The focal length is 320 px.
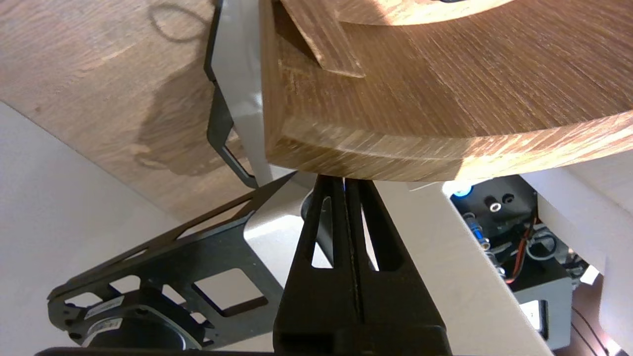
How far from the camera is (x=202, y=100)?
0.871 metres

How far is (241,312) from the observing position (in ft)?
1.166

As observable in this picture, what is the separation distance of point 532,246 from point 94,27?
35.39 inches

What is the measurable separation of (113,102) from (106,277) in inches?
26.53

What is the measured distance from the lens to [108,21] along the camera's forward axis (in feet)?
2.302

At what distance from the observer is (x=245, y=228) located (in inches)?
11.44

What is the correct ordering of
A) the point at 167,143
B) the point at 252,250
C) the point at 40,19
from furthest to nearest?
the point at 167,143, the point at 40,19, the point at 252,250

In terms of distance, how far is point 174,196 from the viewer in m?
1.092

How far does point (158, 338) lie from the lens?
32.3 cm

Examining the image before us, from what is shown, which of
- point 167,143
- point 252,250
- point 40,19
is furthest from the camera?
point 167,143

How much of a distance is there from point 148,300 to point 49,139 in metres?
0.814

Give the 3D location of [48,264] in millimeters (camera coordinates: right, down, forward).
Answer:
(-642, 195, 773)

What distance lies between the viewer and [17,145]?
0.800 m

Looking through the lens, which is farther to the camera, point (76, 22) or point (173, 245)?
point (76, 22)

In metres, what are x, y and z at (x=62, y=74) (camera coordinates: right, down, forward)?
(-0.603, -0.257, 0.765)

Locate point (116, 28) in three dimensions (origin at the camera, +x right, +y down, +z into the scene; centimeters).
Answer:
(-44.2, -34.2, 71.5)

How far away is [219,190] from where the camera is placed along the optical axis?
1.107m

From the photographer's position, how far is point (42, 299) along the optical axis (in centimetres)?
73.7

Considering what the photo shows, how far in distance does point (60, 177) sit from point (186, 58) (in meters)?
0.477

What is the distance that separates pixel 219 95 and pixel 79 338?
1.282ft

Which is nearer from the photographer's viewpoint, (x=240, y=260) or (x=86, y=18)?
(x=240, y=260)

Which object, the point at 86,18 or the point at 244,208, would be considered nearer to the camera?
the point at 244,208

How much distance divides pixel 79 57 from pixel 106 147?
0.859ft
